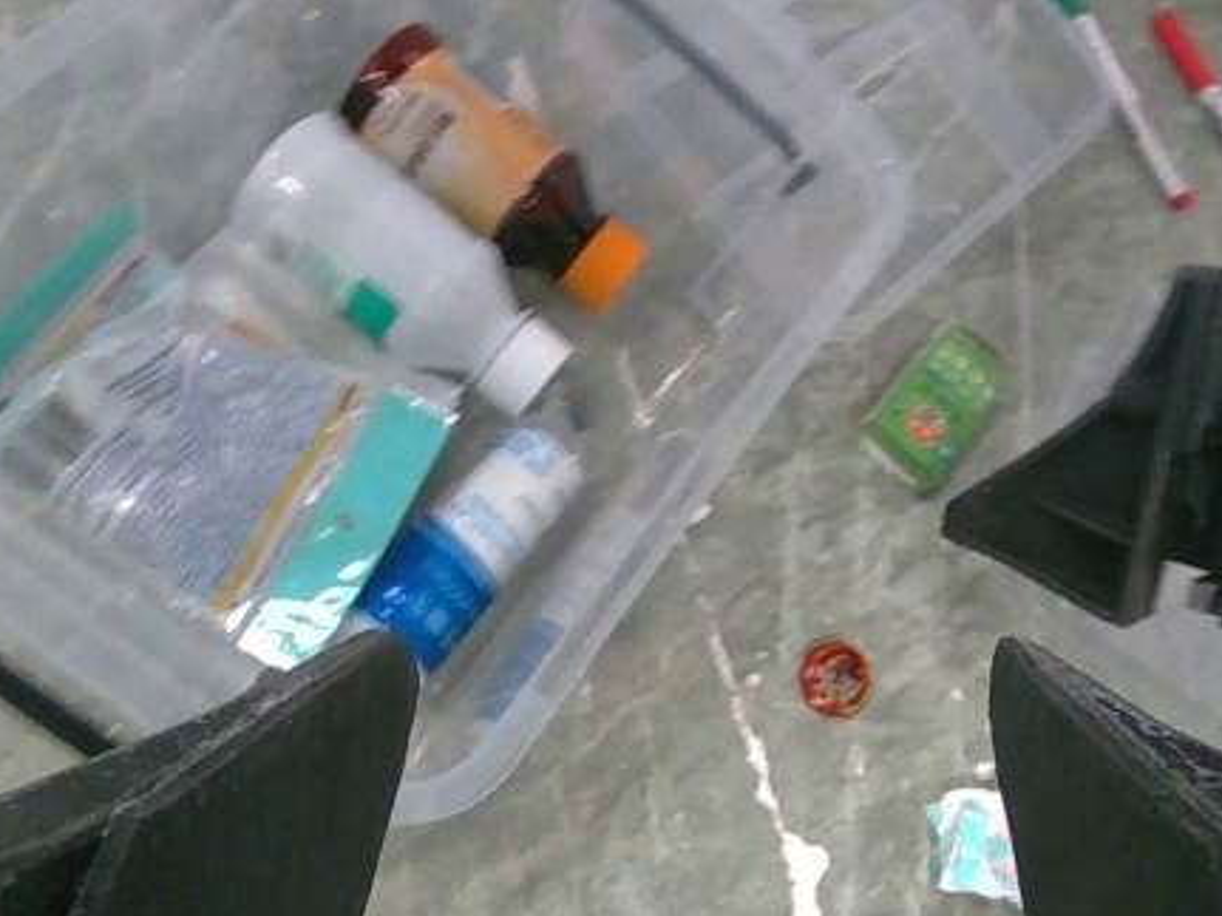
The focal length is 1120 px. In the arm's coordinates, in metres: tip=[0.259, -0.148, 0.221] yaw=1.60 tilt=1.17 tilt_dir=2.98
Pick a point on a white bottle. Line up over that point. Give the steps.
White bottle: pixel (421, 285)
Going straight down, the gripper lands at: (471, 750)
Offset right in the picture ≈ -0.030 m
Offset up in the picture ≈ 0.129 m
Picture right, in the arm's axes = (cos(yaw), sin(yaw)) = (cos(1.60), sin(1.60)) = (-0.029, 1.000)
Picture up, in the arm's axes = (-sin(yaw), cos(yaw)) = (-1.000, -0.029)
Move = offset right × picture right + offset up × picture up = -0.030 × (-0.029, 1.000) + 0.129 × (-1.000, -0.029) = (-0.128, -0.034) m
New position = tip + move = (0.259, -0.148) + (-0.128, -0.034) = (0.131, -0.182) m
Length of the move = √((-0.128)² + (-0.034)²) = 0.132 m
Lined up before the move (within 0.02 m)? 0.132 ≥ 0.02, so no
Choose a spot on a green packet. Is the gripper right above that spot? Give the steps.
Green packet: pixel (937, 406)
Going straight down, the gripper lands at: (471, 750)
Offset right in the picture ≈ 0.156 m
Offset up in the picture ≈ 0.127 m
Picture right, in the arm's axes = (cos(yaw), sin(yaw)) = (cos(1.60), sin(1.60)) = (-0.029, 1.000)
Picture up, in the arm's axes = (-sin(yaw), cos(yaw)) = (-1.000, -0.029)
Move = offset right × picture right + offset up × picture up = 0.156 × (-0.029, 1.000) + 0.127 × (-1.000, -0.029) = (-0.132, 0.152) m
New position = tip + move = (0.259, -0.148) + (-0.132, 0.152) = (0.127, 0.004) m
Length of the move = √((-0.132)² + 0.152²) = 0.201 m
Lined up (within 0.02 m)? 0.201 ≥ 0.02, so no
